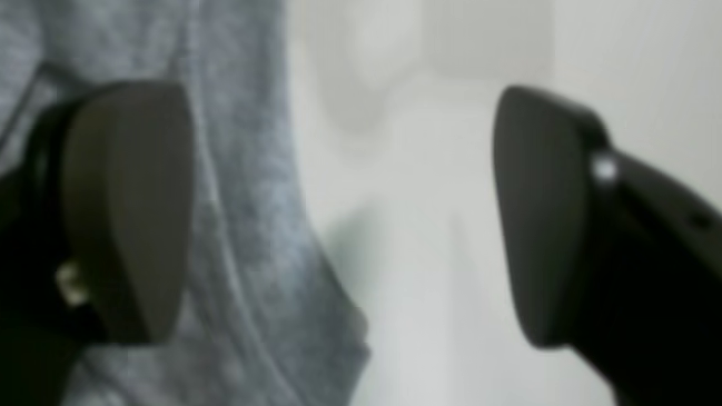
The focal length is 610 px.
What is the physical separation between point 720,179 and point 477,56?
7.2cm

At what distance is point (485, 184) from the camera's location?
6.26 inches

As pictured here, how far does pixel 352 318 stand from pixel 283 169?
45 mm

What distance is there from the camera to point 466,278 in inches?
6.50

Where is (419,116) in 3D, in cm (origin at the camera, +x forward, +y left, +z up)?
(15.4, -1.5, 2.2)

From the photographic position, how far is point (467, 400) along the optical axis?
17.4 cm

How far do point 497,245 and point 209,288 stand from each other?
3.03 inches

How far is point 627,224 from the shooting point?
0.076 metres

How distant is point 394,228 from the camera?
6.34 inches

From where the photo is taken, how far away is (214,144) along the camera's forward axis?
153 millimetres

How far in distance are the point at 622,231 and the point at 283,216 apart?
9.8cm

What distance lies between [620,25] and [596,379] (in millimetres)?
96

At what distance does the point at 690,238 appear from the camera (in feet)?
0.225

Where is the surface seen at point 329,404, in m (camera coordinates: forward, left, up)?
(0.172, 0.009, -0.056)

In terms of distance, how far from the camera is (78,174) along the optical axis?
73mm

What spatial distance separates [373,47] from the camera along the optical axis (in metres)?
0.149

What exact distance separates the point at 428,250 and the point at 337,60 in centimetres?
5.5

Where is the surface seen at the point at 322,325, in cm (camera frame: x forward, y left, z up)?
(16.6, 1.1, -3.3)
